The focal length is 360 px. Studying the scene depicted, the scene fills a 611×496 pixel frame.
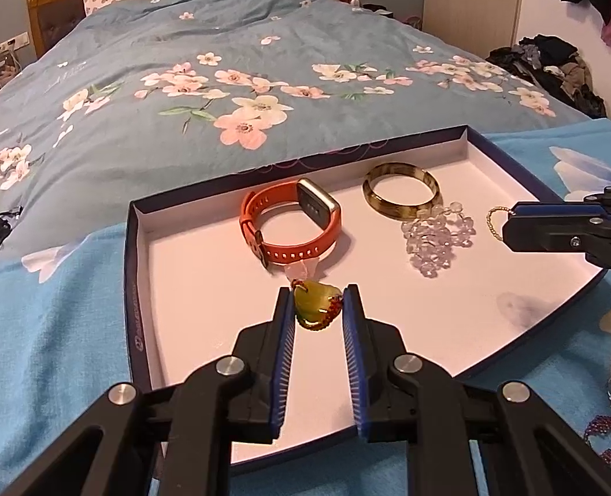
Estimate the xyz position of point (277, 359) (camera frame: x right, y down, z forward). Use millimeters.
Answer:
(-7, 29, 90)

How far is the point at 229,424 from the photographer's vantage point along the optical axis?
7.2 centimetres

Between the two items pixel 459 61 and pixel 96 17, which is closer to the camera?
pixel 459 61

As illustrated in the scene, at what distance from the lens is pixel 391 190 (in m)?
0.278

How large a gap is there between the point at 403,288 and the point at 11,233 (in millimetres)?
490

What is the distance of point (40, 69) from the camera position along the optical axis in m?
0.971

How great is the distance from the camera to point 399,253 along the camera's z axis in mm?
233

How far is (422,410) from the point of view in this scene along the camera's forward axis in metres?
0.067

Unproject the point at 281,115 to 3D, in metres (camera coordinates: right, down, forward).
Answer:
(-0.036, -0.193, 0.495)

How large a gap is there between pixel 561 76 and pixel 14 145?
1.963m

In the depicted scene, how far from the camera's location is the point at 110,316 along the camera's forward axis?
0.660 ft

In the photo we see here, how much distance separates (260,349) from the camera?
9.4 cm

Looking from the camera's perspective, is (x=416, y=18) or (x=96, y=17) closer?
(x=96, y=17)

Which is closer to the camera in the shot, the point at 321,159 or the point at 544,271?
the point at 544,271

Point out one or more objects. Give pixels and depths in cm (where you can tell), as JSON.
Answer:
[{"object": "clear bead bracelet", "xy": [439, 238]}, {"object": "orange watch", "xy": [291, 221], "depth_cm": 25.7}, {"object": "yellow-green pendant", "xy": [317, 305], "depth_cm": 12.6}, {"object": "brown bangle", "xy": [401, 190]}, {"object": "shallow white tray", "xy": [196, 296], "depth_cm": 21.3}]

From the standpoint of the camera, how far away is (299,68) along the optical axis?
0.769m

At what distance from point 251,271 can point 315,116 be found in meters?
0.352

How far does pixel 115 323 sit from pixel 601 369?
1.004 ft
